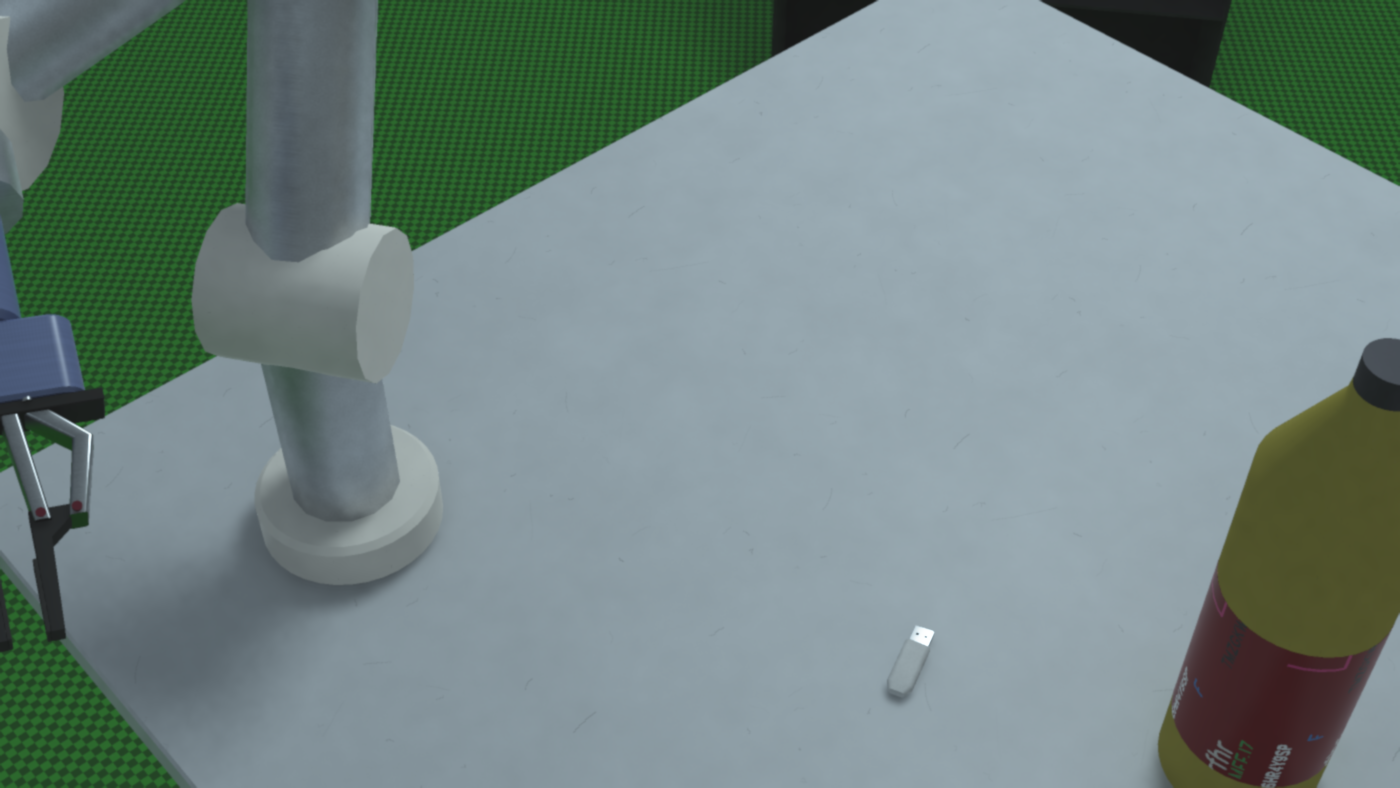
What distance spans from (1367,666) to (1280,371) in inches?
15.04

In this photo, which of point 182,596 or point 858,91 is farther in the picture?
point 858,91

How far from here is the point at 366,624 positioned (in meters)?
1.033

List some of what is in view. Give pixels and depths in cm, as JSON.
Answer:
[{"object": "USB stick", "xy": [910, 662], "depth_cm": 100.6}]

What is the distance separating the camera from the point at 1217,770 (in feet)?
3.006

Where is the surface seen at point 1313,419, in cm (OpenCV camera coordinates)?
(28.0, 1.2, 78.5)

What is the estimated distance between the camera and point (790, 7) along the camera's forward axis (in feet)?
9.897

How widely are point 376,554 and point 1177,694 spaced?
1.546ft

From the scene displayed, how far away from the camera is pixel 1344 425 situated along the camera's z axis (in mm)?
766

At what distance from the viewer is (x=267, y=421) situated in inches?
45.38

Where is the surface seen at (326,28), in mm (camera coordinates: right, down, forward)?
(-191, -187, 877)

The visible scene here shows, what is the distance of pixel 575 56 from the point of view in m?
3.119

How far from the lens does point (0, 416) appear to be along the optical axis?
29.81 inches

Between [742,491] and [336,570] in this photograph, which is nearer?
[336,570]

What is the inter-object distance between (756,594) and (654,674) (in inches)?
3.37

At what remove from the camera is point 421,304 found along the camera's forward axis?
48.67 inches

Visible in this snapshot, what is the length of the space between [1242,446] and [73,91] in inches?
96.89
